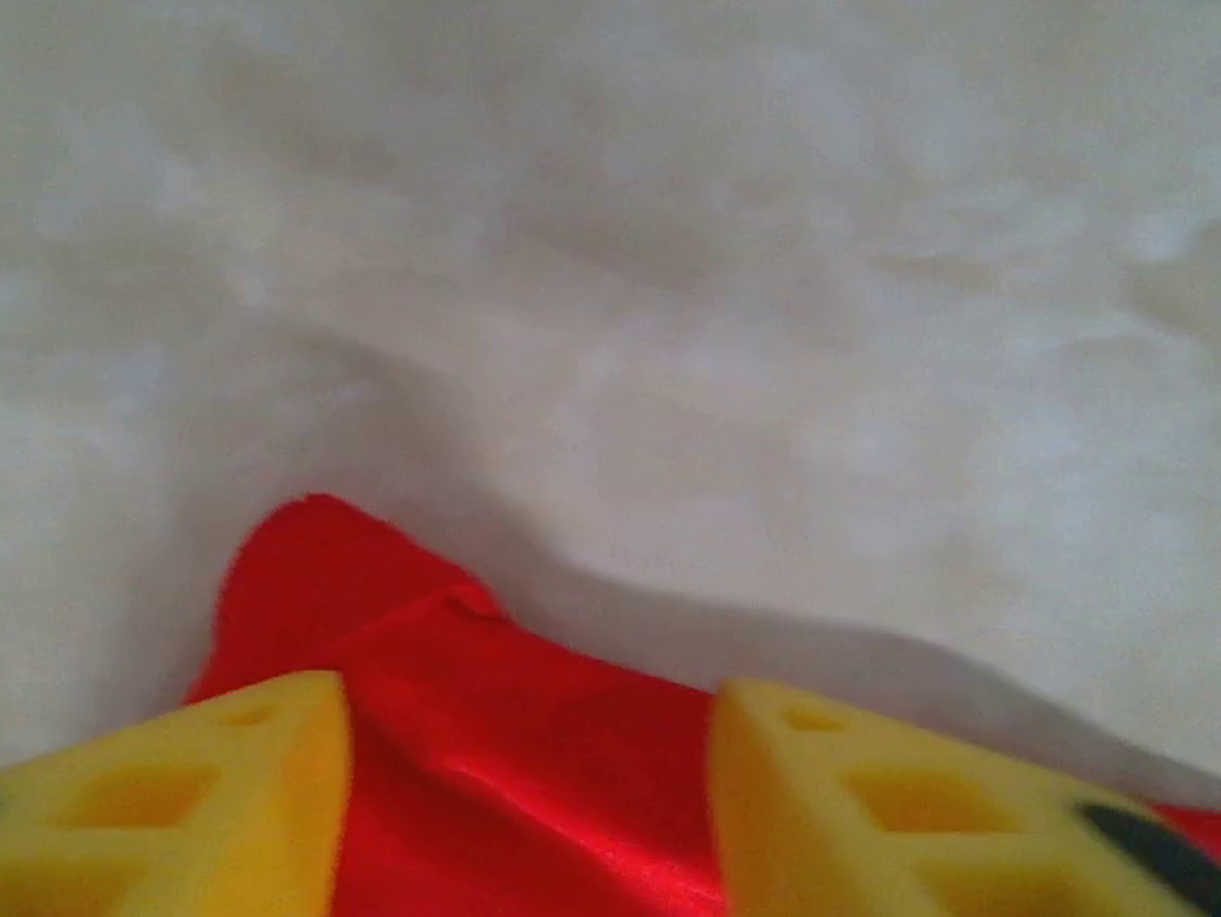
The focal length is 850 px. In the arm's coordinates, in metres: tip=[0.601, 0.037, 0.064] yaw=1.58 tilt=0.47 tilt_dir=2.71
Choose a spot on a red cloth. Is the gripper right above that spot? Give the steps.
Red cloth: at (528, 783)
Going straight down, the gripper lands at: (483, 634)
Gap right in the picture ≈ 0.005 m
Gap up in the picture ≈ -0.018 m
Picture right, in the arm's axes = (cos(yaw), sin(yaw)) = (cos(1.58), sin(1.58)) = (-0.009, 1.000)
Picture up, in the arm's axes = (-sin(yaw), cos(yaw)) = (-1.000, -0.009)
Move = gap right × picture right + gap up × picture up = 0.005 × (-0.009, 1.000) + (-0.018) × (-1.000, -0.009) = (0.018, 0.005) m
Target = tip + move = (0.601, 0.037) + (0.018, 0.005) = (0.619, 0.042) m
Distance to move = √(0.018² + 0.005²) = 0.019 m
Lined up (within 0.02 m)? 0.019 < 0.02, so yes
